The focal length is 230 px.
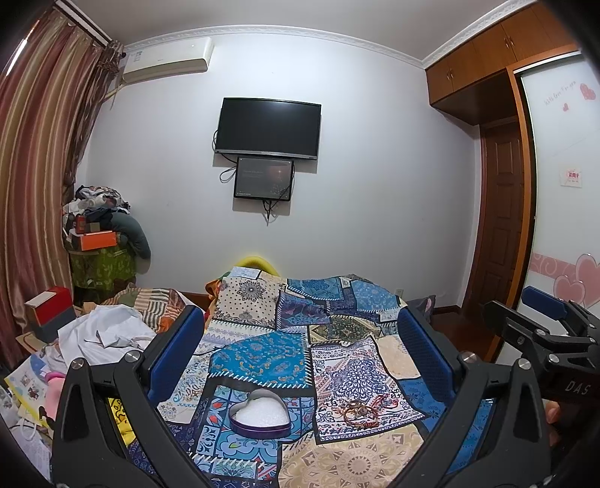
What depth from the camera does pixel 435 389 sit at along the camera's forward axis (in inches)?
2.57

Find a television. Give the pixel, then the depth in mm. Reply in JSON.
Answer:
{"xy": [268, 128], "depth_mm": 1495}

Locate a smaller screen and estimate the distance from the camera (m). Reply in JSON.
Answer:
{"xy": [263, 177], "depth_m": 1.543}

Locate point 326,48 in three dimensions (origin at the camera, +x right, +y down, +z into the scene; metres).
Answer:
(0.221, -1.691, 1.476)

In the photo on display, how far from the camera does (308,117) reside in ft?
4.972

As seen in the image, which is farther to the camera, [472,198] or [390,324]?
[472,198]

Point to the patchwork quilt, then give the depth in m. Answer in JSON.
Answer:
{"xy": [263, 353], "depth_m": 0.499}

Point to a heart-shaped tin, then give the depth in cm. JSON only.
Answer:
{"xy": [260, 414], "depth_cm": 29.8}

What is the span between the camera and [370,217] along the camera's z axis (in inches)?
69.30

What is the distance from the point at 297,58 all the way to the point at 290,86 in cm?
30.7

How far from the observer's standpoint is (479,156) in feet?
5.716

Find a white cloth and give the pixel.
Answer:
(101, 334)

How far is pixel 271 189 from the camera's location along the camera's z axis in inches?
61.55

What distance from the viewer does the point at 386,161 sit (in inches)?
66.97

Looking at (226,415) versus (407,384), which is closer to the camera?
(226,415)

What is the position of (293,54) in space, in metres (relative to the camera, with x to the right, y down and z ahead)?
(-0.061, -1.568, 1.460)

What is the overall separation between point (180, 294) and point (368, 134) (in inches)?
67.93

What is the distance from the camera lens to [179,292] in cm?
103.2

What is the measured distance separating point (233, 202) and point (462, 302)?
2.436 m

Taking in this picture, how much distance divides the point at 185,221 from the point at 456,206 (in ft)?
7.911

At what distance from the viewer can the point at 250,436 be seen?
25.8cm
